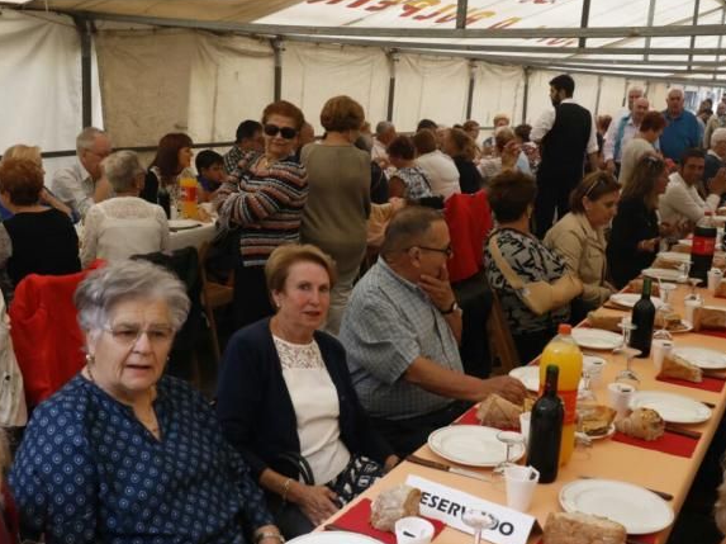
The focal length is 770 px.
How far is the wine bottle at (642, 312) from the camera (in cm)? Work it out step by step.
Edges: (647, 276), (639, 356)
Real span parallel to the image plane ≈ 33.2 cm
Apparent span = √((647 − 639)² + (356 − 276)²) = 80 px
Depth = focal length × real span ÷ apparent span = 770 × 33.2 ÷ 80 = 319.6 cm
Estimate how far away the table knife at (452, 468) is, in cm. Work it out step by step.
Edges: (405, 458), (491, 479)
Real span parallel to the image plane ≈ 24.6 cm
Apparent span = √((491 − 405)² + (479 − 458)²) = 89 px
Depth = focal length × real span ÷ apparent span = 770 × 24.6 ÷ 89 = 212.8 cm
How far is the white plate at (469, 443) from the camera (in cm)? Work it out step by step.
Edges: (426, 443), (523, 449)
Real span parallel to the image plane ≈ 28.6 cm
Apparent span = √((523 − 426)² + (449 − 443)²) = 97 px
Depth = focal length × real span ÷ apparent span = 770 × 28.6 ÷ 97 = 227.0 cm
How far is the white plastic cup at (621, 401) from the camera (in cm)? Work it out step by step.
Edges: (621, 381), (621, 417)
Real span parallel to the image plane ≈ 11.7 cm
Apparent span = 417 − 381 = 36 px
Depth = focal length × real span ÷ apparent span = 770 × 11.7 ÷ 36 = 250.2 cm
